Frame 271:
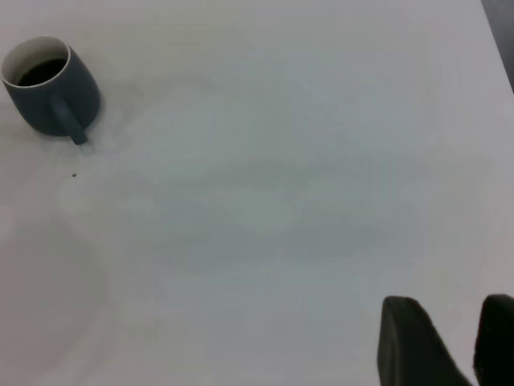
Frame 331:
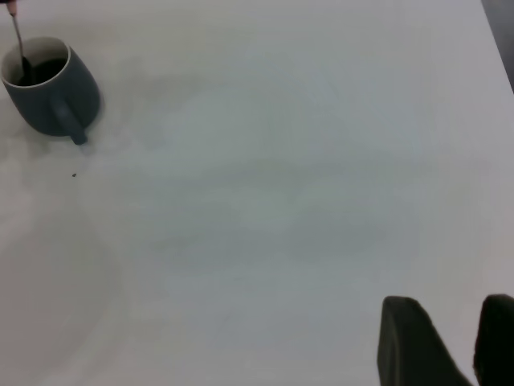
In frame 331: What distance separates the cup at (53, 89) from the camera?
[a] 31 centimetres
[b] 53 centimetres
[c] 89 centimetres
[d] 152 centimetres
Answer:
[b]
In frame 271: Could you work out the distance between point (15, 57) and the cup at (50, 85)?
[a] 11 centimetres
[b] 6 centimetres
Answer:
[b]
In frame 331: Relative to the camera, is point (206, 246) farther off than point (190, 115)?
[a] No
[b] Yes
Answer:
[a]
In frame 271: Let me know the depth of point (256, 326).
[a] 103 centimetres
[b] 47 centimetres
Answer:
[b]
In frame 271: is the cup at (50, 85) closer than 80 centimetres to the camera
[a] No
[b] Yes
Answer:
[b]
